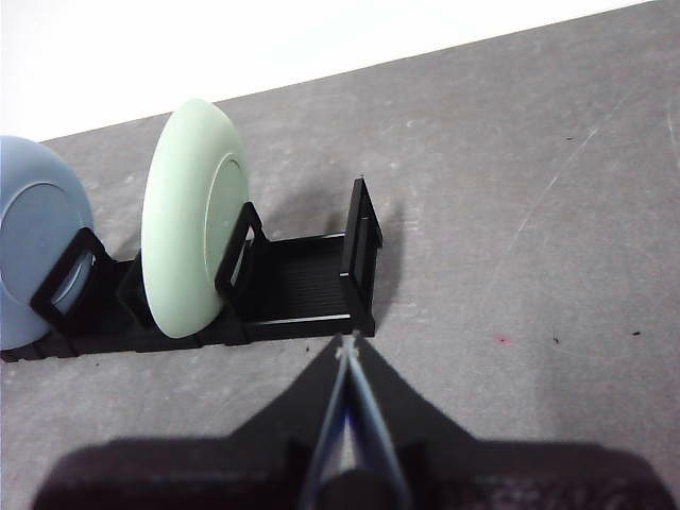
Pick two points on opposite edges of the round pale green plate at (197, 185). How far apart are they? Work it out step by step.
True size ≈ 18.0 cm
Opposite edges: (166, 334), (215, 106)
Apparent size = sqrt((215 - 166)^2 + (334 - 106)^2) = 233 px
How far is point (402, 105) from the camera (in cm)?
64.8
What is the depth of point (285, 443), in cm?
5.9
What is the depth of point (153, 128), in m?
0.821
